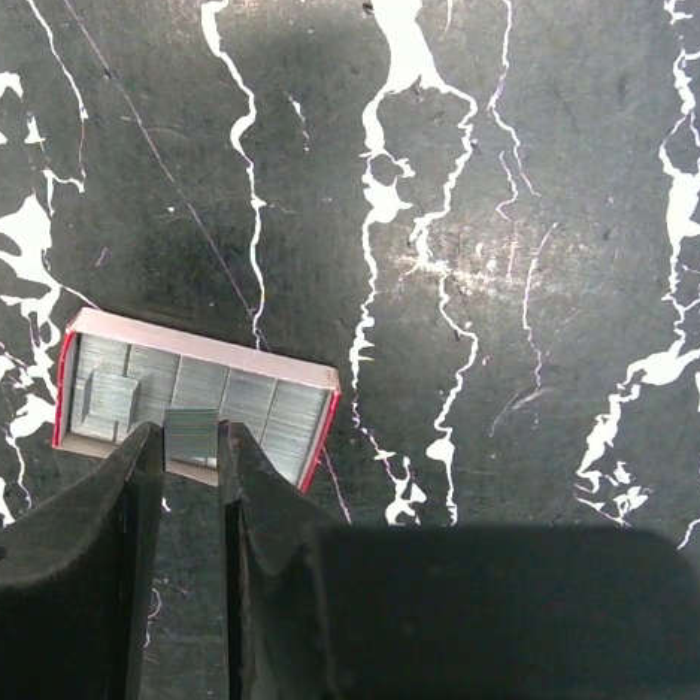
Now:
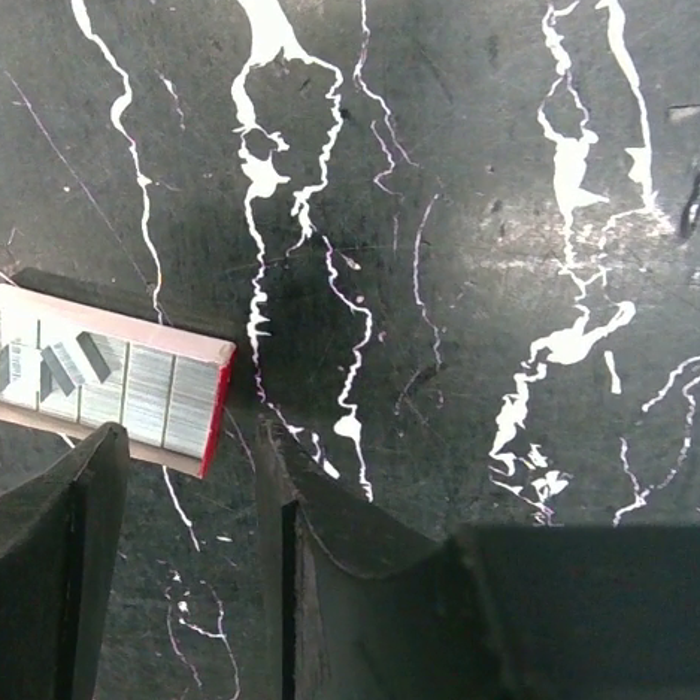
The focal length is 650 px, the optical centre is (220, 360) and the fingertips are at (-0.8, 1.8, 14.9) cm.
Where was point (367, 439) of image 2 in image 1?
[459, 462]
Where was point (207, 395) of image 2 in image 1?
[306, 421]
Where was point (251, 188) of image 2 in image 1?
[371, 214]
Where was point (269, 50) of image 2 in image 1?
[406, 77]
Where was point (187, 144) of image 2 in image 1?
[309, 167]
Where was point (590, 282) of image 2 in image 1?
[689, 308]
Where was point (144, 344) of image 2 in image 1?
[246, 369]
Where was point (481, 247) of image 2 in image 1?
[592, 274]
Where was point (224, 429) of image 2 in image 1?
[315, 455]
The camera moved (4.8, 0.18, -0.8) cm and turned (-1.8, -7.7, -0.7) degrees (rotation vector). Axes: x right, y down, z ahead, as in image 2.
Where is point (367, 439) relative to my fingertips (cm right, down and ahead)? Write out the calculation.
In image 1: (459, 462)
Lens distortion: small
With the camera's turn undone = (459, 462) rotated by (1.8, 7.7, 0.7) degrees = (561, 450)
Shift in x = 561 - 367 = 194 px
Pixels from centre = 561 - 220 = 341 px
Depth = (focal length * move right - pixels from centre * move ahead) / shift = (650 * 4.8 - 341 * (-0.8)) / 194 = (3120 - (-272.8)) / 194 = 3392.8 / 194 = 17.5 cm
Right of the camera = (x - centre x) * depth / focal length = (367 - 220) * 17.5 / 650 = 4.0 cm
Down from the camera = (y - centre y) * depth / focal length = (439 - 360) * 17.5 / 650 = 2.1 cm
Offset = (right, down, depth) - fingertips = (4.0, 2.1, 17.5) - (-0.8, 1.8, 14.9) = (4.8, 0.3, 2.6) cm
Would closing now pinch that exact spot? no
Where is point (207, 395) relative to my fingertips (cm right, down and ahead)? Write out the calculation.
In image 1: (306, 421)
Lens distortion: small
With the camera's turn undone = (306, 421) rotated by (1.8, 7.7, 0.7) degrees = (396, 403)
Shift in x = 396 - 207 = 189 px
Pixels from centre = 396 - 220 = 176 px
Depth = (focal length * move right - pixels from centre * move ahead) / shift = (650 * 4.8 - 176 * (-0.8)) / 189 = (3120 - (-140.8)) / 189 = 3260.8 / 189 = 17.3 cm
Right of the camera = (x - centre x) * depth / focal length = (207 - 220) * 17.3 / 650 = -0.3 cm
Down from the camera = (y - centre y) * depth / focal length = (395 - 360) * 17.3 / 650 = 0.9 cm
Offset = (right, down, depth) - fingertips = (-0.3, 0.9, 17.3) - (-0.8, 1.8, 14.9) = (0.5, -0.9, 2.4) cm
Would closing now pinch that exact spot? no
